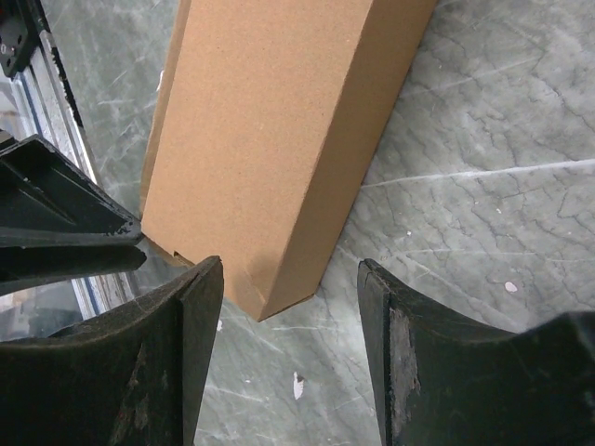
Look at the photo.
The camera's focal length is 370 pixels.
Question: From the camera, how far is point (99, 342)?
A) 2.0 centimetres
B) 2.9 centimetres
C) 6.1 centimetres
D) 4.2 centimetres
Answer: C

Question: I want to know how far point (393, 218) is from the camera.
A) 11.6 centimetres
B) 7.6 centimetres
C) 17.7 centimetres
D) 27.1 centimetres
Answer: C

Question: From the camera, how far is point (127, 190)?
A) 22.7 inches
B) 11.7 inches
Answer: B

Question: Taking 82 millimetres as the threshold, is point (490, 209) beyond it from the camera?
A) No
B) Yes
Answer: B

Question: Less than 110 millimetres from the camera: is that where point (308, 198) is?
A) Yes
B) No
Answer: B

